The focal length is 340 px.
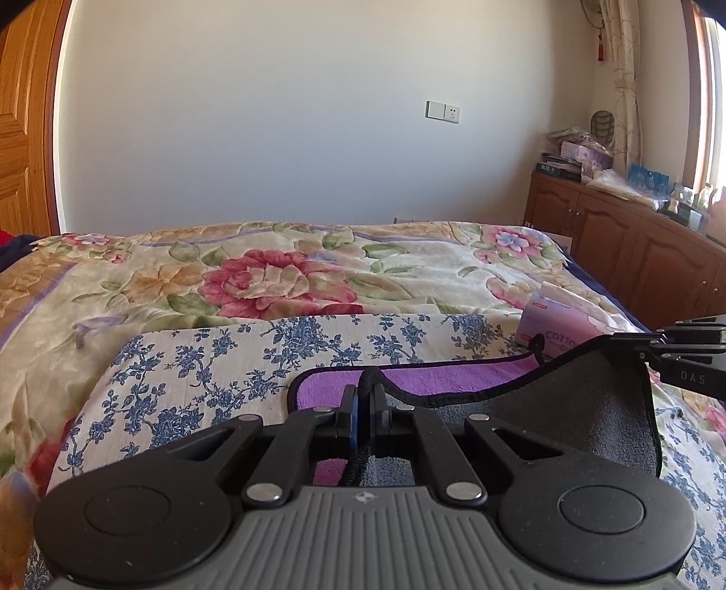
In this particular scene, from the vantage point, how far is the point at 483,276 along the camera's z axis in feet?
2.132

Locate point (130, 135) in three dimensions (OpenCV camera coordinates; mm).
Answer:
(-1077, -816, 1096)

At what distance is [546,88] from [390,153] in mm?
1007

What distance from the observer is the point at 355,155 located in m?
1.406

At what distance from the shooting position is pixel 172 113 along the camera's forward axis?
1.109 meters

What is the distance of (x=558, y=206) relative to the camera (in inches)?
56.32

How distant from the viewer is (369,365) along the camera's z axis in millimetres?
351

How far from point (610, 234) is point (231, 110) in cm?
170.3

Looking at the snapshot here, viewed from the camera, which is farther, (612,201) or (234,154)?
(234,154)

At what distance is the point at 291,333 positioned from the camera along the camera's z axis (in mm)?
390

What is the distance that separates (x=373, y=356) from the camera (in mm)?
368

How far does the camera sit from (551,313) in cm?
37.5

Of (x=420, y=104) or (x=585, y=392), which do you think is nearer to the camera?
(x=585, y=392)

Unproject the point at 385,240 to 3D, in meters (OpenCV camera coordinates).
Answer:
(0.042, -0.169, 0.759)

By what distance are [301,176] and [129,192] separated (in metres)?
0.845

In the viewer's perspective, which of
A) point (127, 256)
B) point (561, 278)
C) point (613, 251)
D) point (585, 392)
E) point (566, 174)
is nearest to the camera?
point (585, 392)

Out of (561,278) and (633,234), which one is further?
(633,234)

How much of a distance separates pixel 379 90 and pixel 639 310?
143.9 cm

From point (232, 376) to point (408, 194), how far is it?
142.6cm

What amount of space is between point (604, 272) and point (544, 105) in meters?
0.987

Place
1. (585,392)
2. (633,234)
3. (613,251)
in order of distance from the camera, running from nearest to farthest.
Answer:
(585,392)
(633,234)
(613,251)

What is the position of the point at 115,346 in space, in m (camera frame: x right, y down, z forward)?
(-0.316, 0.040, 0.338)

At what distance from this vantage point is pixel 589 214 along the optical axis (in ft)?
4.065
